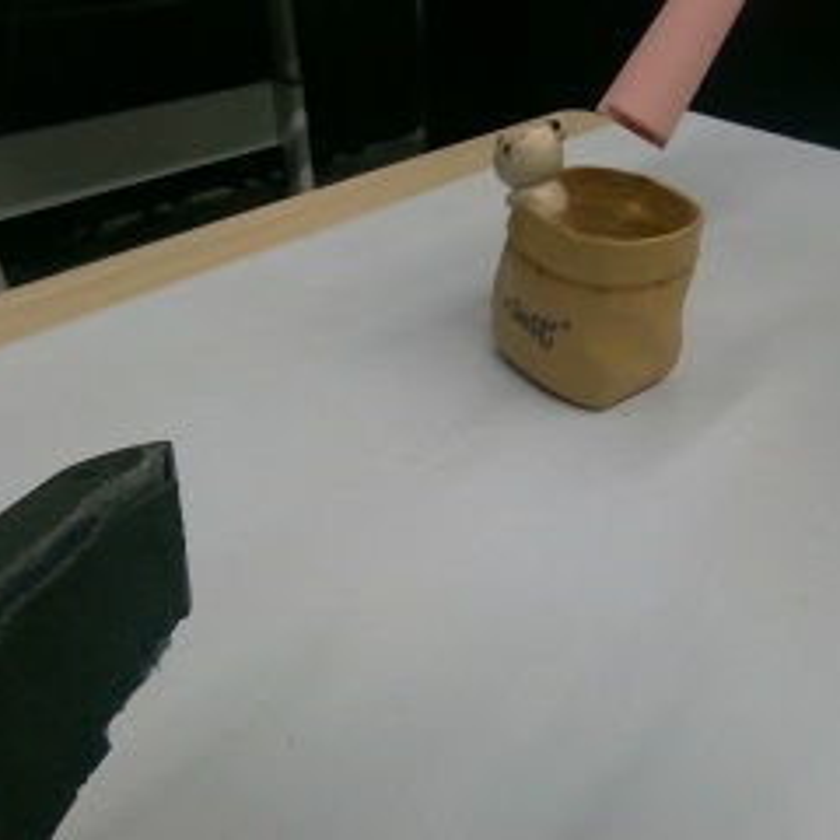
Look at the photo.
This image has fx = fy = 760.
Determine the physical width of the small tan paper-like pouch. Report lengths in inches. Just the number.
3.0
